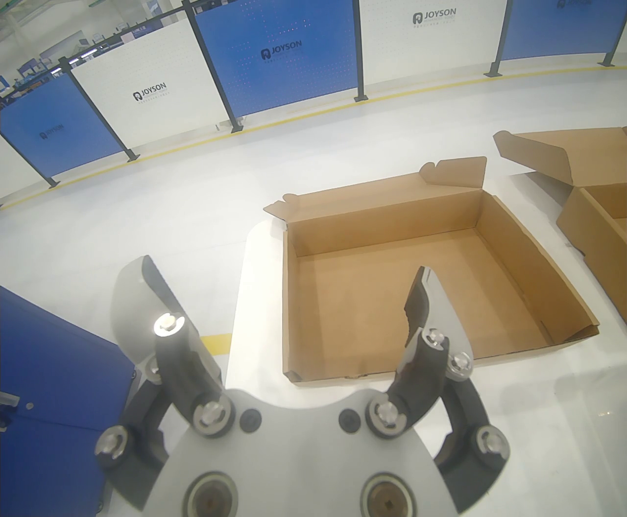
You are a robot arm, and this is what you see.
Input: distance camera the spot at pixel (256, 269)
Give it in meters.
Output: Its depth is about 0.419 m.
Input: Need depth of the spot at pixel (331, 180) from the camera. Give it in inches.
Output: Its depth is about 70.7 in.
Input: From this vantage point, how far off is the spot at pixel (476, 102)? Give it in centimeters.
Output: 209.9 cm.
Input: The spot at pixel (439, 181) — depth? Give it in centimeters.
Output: It's roughly 48.4 cm from the lens.
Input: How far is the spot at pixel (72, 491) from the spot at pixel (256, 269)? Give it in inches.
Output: About 44.0 in.
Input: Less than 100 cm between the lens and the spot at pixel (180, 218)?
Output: no
